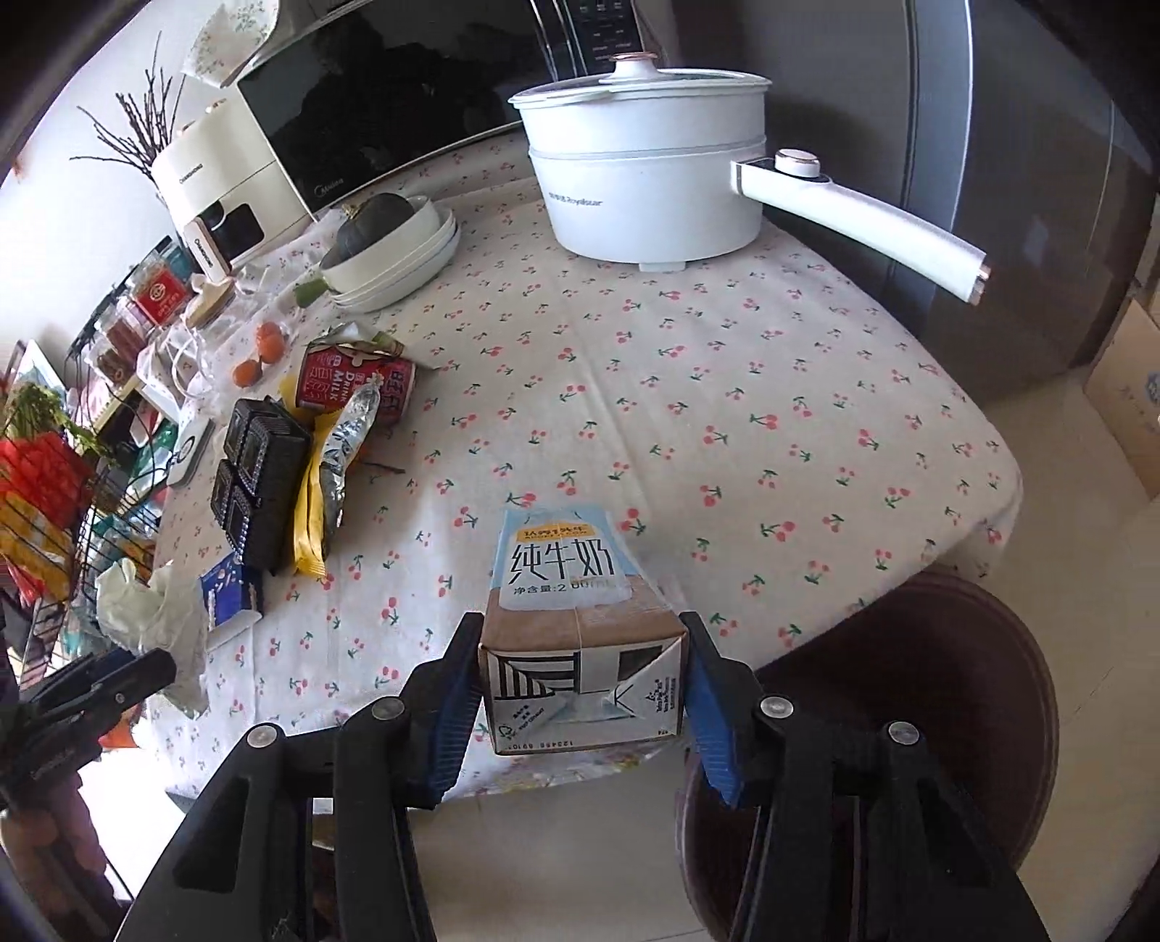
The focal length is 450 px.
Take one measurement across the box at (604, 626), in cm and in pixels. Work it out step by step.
Physical span ≈ 4.6 cm
Opposite edges: (483, 633), (681, 623)
Apparent span = √((681 − 483)² + (633 − 623)²) = 198 px
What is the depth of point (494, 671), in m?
0.096
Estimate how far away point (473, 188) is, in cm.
45.6
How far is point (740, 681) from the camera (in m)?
0.086
